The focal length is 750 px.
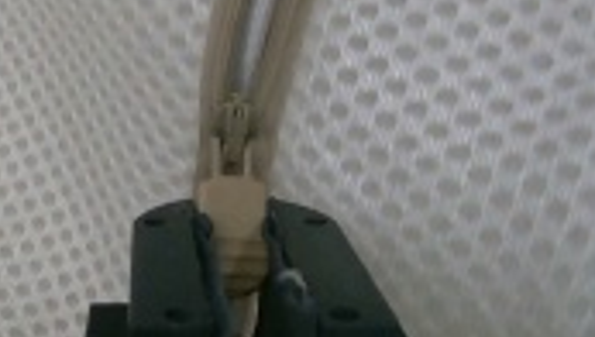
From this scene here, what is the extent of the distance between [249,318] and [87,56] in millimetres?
75

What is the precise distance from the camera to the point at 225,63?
11.8 centimetres

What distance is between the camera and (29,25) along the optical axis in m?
0.155

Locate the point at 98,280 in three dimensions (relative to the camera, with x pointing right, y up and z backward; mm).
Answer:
(-33, -19, -121)

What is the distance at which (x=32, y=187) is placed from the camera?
0.452 feet

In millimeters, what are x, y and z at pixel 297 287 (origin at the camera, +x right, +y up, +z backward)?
(0, -13, -83)

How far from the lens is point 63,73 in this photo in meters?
0.150

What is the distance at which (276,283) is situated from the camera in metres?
0.087

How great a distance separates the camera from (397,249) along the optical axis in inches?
4.88

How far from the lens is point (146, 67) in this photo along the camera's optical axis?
14.4cm

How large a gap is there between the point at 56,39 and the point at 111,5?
0.56 inches

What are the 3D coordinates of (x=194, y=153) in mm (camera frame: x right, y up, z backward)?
(-18, 3, -127)

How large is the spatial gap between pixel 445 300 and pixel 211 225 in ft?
0.142

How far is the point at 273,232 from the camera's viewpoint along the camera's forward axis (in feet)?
0.324

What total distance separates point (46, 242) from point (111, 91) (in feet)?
0.107

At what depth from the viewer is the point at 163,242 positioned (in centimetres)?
9.1
